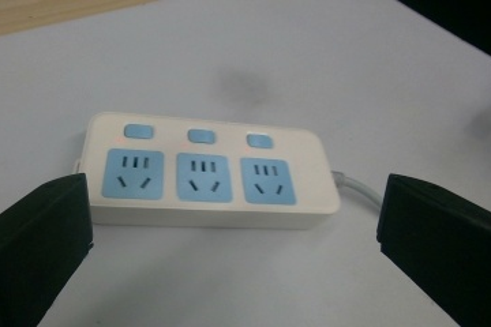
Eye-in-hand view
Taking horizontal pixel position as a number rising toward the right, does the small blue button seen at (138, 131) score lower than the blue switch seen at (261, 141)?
yes

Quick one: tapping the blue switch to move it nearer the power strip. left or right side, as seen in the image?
right

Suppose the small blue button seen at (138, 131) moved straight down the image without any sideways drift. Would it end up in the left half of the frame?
yes

